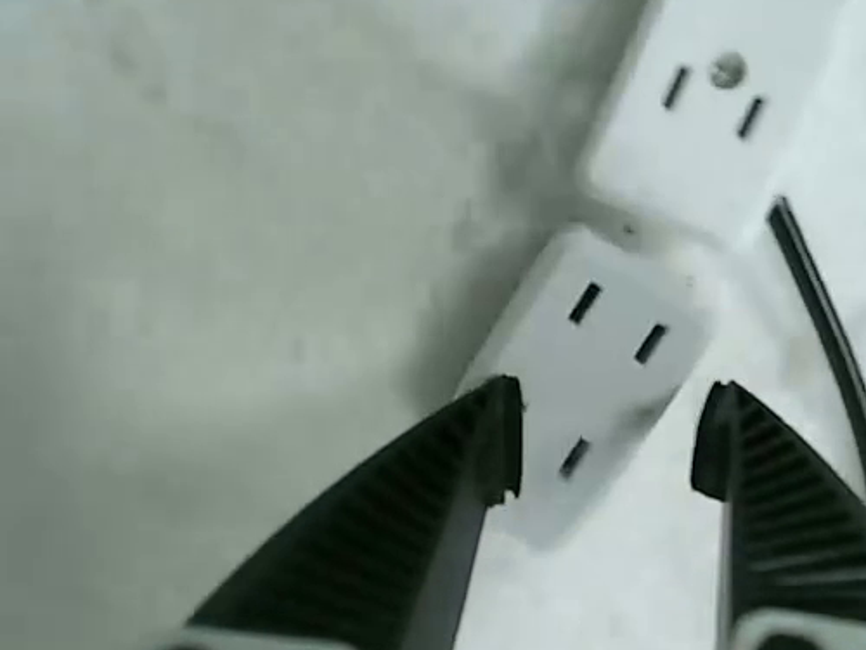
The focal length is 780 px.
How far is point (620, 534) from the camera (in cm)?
14.8
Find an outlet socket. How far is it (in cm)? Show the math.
Pixel: (598, 347)
Endpoints: (494, 328), (647, 430)
Apparent span = sqrt((647 - 494)^2 + (430 - 328)^2) = 184 px
Physical span: about 3.2 cm
Distance = focal length * physical span / apparent span = 780 * 3.2 / 184 = 13.6 cm
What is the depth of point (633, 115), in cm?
12.3
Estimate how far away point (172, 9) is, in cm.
14.1
